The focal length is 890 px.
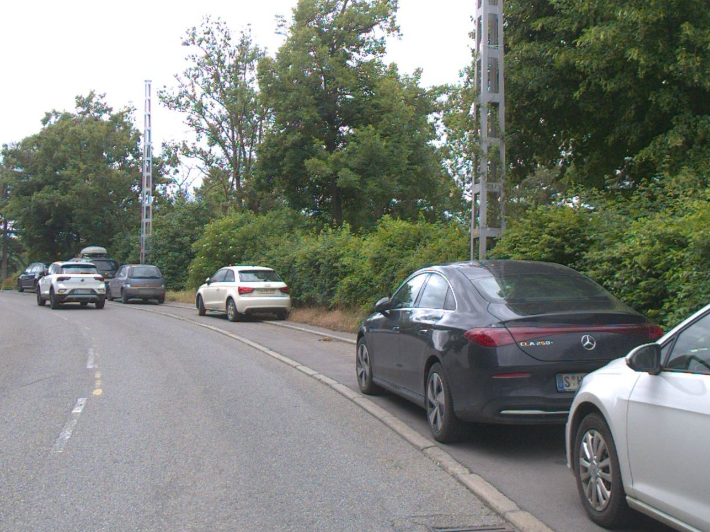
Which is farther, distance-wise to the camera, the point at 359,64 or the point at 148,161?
the point at 148,161

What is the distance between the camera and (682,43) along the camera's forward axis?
10848 mm

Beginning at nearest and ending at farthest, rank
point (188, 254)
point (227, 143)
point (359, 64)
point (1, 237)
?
point (359, 64) < point (188, 254) < point (227, 143) < point (1, 237)

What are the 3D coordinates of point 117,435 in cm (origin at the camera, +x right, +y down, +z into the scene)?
(-212, 145, 788)

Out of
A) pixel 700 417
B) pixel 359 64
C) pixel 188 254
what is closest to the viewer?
pixel 700 417

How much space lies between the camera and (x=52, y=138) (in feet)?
141

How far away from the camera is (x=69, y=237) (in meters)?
47.0

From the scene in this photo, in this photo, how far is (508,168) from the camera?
1377 cm

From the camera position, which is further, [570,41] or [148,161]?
[148,161]

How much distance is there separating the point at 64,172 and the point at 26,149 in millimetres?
6889

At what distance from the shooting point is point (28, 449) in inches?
287

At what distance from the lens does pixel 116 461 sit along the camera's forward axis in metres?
6.93

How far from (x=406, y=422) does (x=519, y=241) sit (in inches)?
188

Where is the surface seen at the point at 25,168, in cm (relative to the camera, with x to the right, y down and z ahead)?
(-1795, -508, 4752)

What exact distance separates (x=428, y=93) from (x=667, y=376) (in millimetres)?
26270

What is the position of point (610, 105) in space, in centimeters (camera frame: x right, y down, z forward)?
(399, -241, 1421)

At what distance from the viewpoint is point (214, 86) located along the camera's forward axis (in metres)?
46.6

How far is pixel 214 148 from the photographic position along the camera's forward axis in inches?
1954

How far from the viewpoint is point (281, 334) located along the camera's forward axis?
19.3m

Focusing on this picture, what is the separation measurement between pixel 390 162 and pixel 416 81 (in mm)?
3981

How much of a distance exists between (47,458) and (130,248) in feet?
112

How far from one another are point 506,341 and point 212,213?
31795 millimetres
